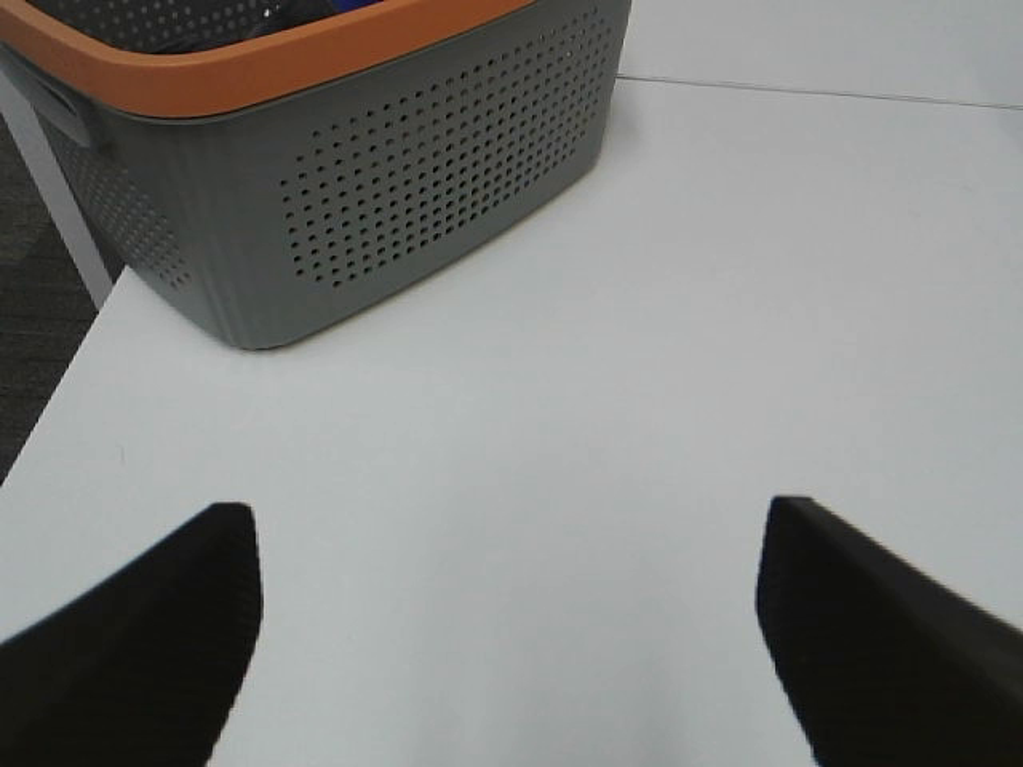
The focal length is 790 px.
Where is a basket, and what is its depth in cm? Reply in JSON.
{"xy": [416, 176], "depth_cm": 44.9}
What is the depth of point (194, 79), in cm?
32.2
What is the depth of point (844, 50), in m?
0.757
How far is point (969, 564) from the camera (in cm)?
40.3
